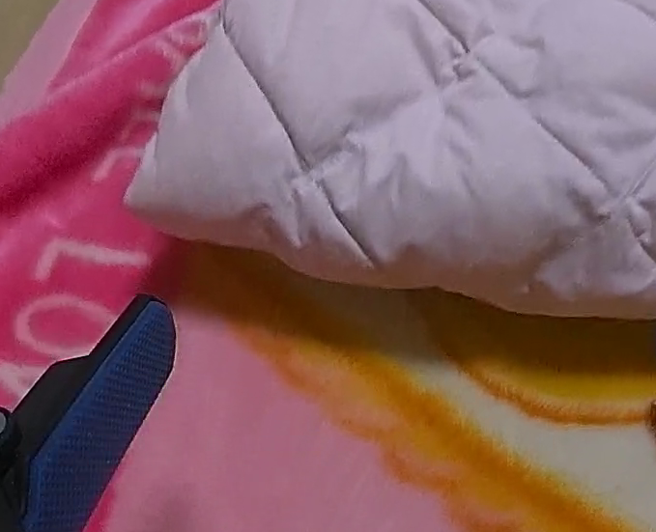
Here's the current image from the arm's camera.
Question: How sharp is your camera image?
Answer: Somewhat soft and grainy

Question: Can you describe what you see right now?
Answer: I see a pale pink quilted item lying on a bright pink blanket with pale lettering and a yellow and orange design, with a blue and black gripper finger at the lower left.

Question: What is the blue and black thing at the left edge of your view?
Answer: A gripper finger

Question: depth of the folded pink quilted garment seen at (608, 93)
I need it in centimetres. Round it.
Answer: 18 cm

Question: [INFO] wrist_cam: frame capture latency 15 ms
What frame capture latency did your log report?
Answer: The log reported a frame capture latency of 15 ms.

